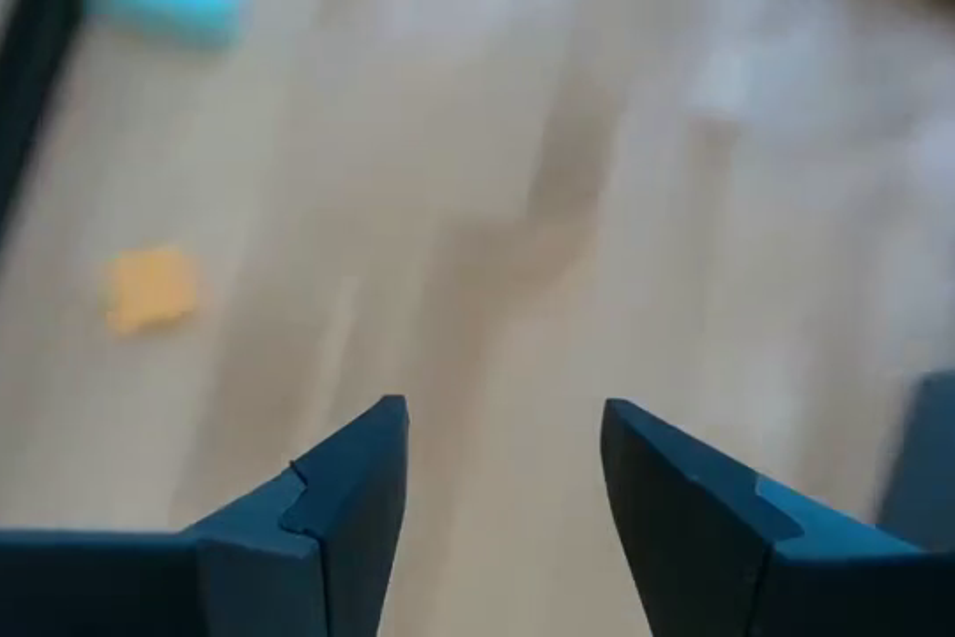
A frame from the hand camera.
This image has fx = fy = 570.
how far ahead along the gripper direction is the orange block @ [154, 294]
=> Around 148mm.
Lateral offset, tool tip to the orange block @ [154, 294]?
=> Left 146mm.
